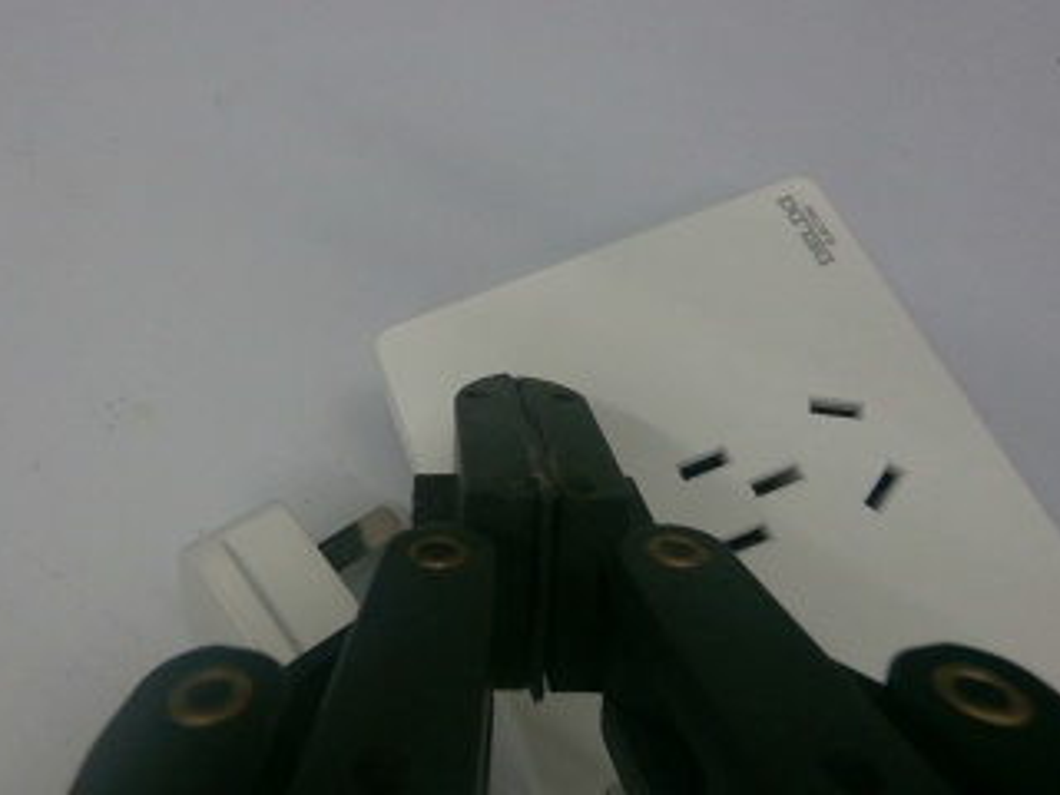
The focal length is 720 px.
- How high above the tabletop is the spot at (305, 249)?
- 0 mm
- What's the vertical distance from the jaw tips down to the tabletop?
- 27 mm
